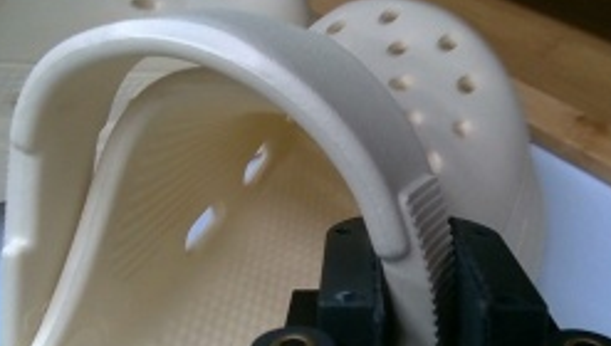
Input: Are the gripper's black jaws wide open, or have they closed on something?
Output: The jaws are closed around a cream-coloured strap.
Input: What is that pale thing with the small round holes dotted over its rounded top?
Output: It's a cream-coloured clog, with ventilation holes over the toe.
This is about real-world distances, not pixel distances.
Input: How far are the spot at pixel (362, 312) and the spot at pixel (567, 317) from each other? No need to be exact. Say it as you would aloud.
Output: thirteen centimetres
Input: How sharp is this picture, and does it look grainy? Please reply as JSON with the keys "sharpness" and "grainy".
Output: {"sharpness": "somewhat soft", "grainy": true}
Input: How long would a straight line from the cream clog located at (241, 206) to the spot at pixel (228, 260) be? No need to be exact. Say it as you would aloud.
Output: two centimetres
Input: What is the depth value of the cream clog located at (241, 206)? No need to be exact. Say it as you would aloud.
Output: twenty centimetres
Input: Give me the range from the camera to the spot at pixel (38, 18). No need to be exact. Say it as you would aloud.
Output: nineteen centimetres
